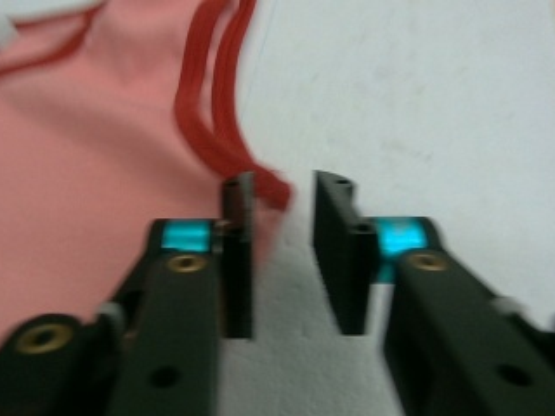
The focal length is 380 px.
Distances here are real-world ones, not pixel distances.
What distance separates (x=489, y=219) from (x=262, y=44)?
113 mm

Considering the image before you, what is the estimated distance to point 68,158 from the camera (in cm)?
13.4

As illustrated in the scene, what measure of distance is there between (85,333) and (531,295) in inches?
4.72

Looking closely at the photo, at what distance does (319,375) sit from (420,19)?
157mm

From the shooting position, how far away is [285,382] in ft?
0.33

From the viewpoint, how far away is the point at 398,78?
156mm

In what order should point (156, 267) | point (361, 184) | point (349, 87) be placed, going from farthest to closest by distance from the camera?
1. point (349, 87)
2. point (361, 184)
3. point (156, 267)

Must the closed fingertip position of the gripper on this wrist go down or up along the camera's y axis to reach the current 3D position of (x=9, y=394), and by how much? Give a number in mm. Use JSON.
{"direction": "down", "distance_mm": 17}

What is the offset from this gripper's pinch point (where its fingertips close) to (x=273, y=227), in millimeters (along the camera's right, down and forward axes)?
(-1, 0, 11)

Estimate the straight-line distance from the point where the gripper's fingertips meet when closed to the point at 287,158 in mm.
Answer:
34

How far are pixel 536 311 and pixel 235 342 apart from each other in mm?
87

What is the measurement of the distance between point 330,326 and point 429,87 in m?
0.10

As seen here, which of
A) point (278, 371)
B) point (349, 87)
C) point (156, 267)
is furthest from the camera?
point (349, 87)

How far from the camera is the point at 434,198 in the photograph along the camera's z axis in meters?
0.13

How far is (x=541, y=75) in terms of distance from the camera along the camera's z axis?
15.9cm

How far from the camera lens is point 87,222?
0.400 ft

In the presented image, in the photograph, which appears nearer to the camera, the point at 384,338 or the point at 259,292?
the point at 384,338

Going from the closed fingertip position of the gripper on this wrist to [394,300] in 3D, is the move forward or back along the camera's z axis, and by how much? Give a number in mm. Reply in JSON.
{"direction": "back", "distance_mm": 39}

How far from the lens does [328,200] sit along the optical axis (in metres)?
0.09

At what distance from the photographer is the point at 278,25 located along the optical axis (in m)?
0.17

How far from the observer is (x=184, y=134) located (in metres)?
0.14

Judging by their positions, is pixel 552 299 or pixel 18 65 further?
pixel 18 65

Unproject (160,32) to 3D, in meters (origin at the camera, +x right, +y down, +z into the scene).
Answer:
(-0.054, -0.080, 0.167)

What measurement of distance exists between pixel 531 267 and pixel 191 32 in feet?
0.51

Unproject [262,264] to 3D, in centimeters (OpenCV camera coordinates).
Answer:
(-0.5, 1.7, 11.7)

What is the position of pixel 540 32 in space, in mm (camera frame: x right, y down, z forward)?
(113, -76, 172)

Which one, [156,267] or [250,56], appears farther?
[250,56]
